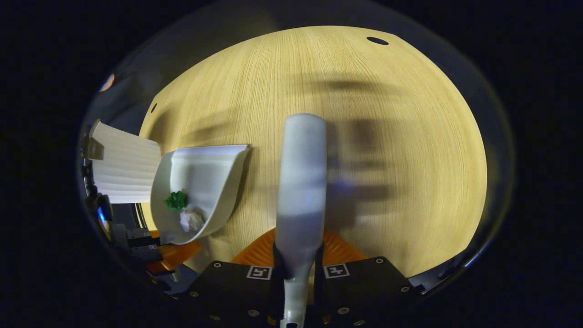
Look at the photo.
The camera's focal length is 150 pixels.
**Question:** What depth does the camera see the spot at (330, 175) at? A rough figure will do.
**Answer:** It's about 6 in away.

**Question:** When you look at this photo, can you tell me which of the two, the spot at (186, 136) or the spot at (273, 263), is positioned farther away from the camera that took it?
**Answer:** My answer is the spot at (186, 136).

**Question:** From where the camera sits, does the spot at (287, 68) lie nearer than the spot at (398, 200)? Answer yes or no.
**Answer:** no

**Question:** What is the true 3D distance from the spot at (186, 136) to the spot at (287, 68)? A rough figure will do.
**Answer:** The distance is about 9 in.

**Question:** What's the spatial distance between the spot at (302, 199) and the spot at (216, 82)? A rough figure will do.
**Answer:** Somewhere around 11 in.

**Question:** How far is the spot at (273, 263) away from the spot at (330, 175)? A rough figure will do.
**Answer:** roughly 4 in

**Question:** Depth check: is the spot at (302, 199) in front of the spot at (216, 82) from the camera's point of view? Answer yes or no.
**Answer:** yes

